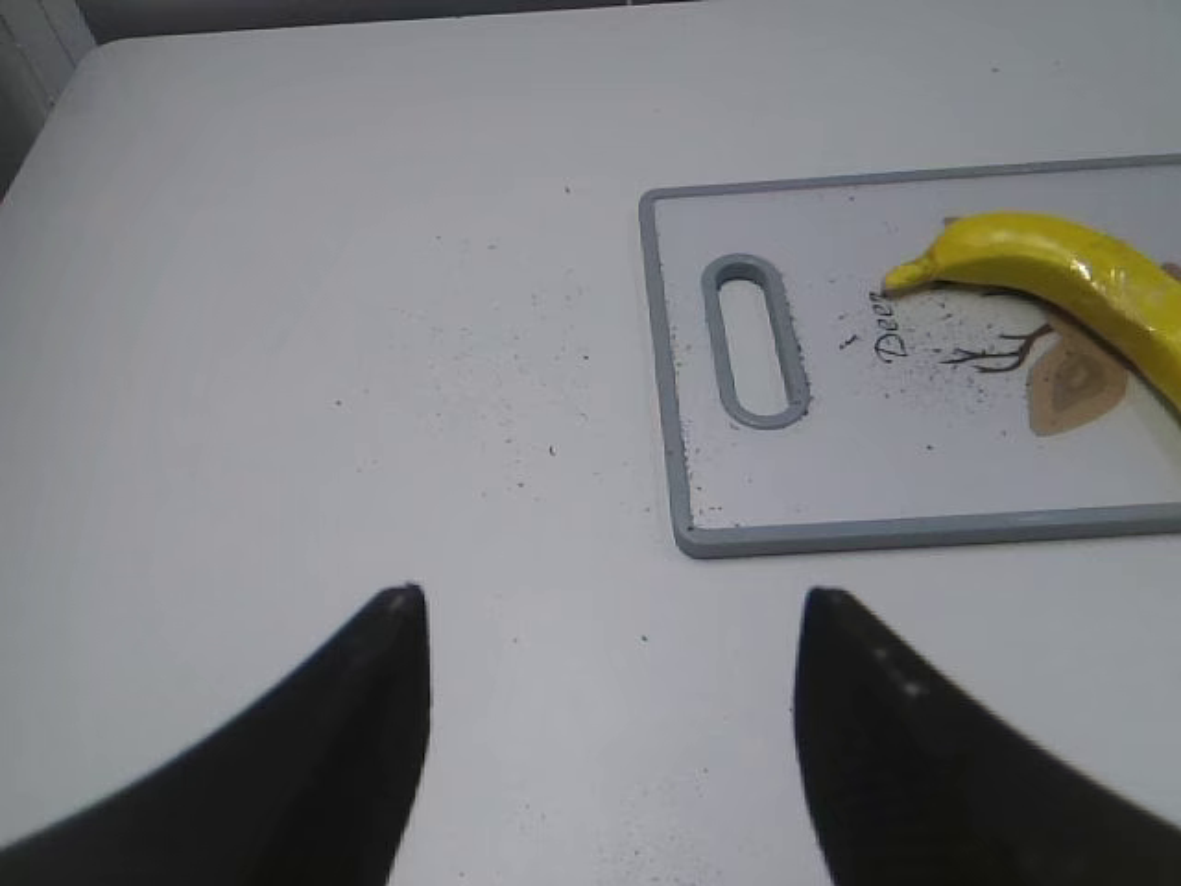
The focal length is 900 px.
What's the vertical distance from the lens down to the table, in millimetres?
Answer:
roughly 335 millimeters
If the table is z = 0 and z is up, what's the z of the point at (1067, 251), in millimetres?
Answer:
roughly 36 millimeters
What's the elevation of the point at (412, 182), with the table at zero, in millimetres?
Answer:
roughly 0 millimeters
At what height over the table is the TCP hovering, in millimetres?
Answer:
roughly 220 millimeters
